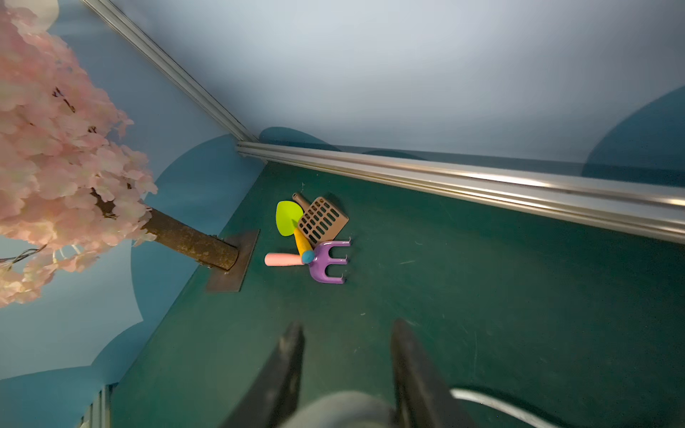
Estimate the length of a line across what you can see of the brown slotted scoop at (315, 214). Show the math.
Physical size ≈ 8.4 cm
Edges: (300, 230), (329, 201)
Apparent size = sqrt((329 - 300)^2 + (230 - 201)^2) = 41 px
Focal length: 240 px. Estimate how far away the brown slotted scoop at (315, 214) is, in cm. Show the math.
Distance = focal length * physical size / apparent size = 240 * 8.4 / 41 = 49.2 cm
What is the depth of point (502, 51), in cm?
20.9
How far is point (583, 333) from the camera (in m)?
0.233
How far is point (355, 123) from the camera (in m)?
0.416
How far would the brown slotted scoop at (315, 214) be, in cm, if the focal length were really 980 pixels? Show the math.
Distance = focal length * physical size / apparent size = 980 * 8.4 / 41 = 200.8 cm
